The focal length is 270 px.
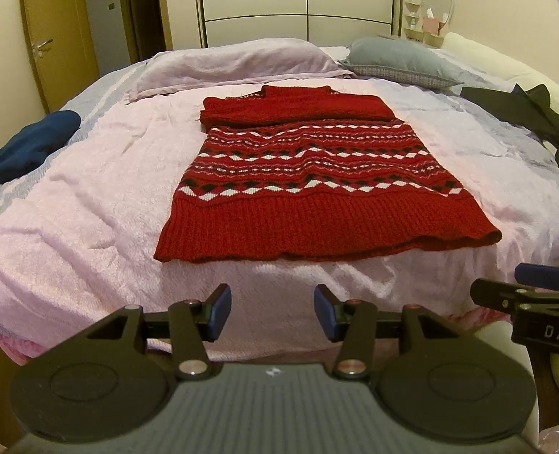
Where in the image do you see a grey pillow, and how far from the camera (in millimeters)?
(401, 62), 697 millimeters

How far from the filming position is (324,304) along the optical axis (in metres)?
0.109

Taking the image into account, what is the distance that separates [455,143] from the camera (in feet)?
1.486

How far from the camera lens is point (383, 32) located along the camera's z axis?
178.2 cm

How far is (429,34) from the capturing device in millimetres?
1344

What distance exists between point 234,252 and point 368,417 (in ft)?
0.658

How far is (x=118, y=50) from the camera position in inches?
69.95

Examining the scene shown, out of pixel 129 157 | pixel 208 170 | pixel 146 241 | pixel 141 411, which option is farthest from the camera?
pixel 129 157

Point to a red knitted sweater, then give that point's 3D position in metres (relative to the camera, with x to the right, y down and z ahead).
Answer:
(314, 182), at (0.040, -0.051, 0.303)

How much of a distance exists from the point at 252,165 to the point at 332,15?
2.201m

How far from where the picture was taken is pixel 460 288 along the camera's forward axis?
258 millimetres

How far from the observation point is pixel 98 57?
174.6 cm

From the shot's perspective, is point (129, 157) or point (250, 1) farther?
point (250, 1)

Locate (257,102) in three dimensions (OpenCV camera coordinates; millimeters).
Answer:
(-47, -266, 529)

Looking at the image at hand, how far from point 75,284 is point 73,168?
29.1 cm

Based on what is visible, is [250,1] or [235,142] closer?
[235,142]

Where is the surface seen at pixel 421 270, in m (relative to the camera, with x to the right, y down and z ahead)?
(0.148, 0.045, 0.249)

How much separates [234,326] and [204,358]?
194 millimetres

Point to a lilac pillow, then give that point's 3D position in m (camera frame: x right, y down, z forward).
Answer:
(238, 66), at (-0.127, -0.507, 0.731)

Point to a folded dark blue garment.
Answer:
(31,145)

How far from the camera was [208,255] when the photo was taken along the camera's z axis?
230 millimetres

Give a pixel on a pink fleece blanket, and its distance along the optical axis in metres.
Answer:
(78,210), 0.297 metres
